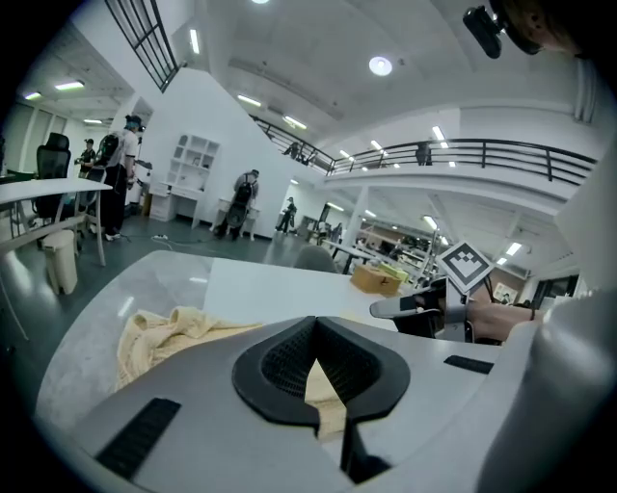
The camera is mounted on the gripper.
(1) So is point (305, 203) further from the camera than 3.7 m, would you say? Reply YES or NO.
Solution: YES.
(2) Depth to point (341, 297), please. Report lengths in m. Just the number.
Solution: 0.52
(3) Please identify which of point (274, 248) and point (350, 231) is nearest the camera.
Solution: point (274, 248)
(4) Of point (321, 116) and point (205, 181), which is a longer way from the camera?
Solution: point (321, 116)
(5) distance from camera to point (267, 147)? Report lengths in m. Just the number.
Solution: 3.16
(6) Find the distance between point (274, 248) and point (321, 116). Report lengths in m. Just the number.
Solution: 6.73
